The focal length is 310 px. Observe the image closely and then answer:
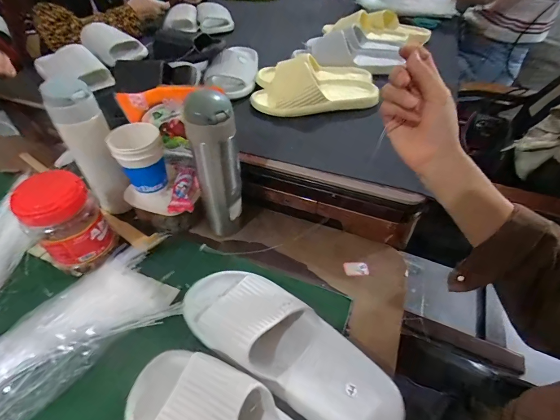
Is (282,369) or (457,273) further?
(457,273)

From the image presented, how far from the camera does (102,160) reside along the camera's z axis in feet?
1.62

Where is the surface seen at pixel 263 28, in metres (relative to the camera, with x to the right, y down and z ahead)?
(-0.077, -0.831, 1.398)

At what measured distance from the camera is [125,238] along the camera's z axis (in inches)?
20.29

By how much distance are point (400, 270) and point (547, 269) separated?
0.18 m

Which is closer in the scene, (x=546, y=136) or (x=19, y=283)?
(x=19, y=283)

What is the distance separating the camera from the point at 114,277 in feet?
1.37

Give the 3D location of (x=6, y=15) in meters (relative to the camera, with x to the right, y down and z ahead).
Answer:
(-0.881, -0.629, 0.985)

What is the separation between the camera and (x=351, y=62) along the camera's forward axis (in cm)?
73.7

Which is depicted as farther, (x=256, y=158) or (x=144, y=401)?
(x=256, y=158)

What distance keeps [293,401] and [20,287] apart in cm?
42.3

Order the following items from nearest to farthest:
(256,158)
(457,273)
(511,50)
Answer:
1. (457,273)
2. (256,158)
3. (511,50)

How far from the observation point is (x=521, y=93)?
0.99 m

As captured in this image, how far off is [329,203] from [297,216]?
79 mm

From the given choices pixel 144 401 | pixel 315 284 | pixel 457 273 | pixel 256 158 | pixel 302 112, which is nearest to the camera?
pixel 144 401

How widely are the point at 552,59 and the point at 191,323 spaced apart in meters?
1.99

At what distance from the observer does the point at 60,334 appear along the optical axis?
36.7 cm

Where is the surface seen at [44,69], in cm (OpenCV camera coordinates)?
(-56.3, -33.5, 72.9)

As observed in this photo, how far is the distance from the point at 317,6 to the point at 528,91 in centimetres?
75.4

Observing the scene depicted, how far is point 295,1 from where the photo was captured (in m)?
1.17

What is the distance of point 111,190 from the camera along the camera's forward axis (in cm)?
52.6

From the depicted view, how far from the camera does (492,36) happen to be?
100.7 cm

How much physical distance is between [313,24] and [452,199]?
1.06 m
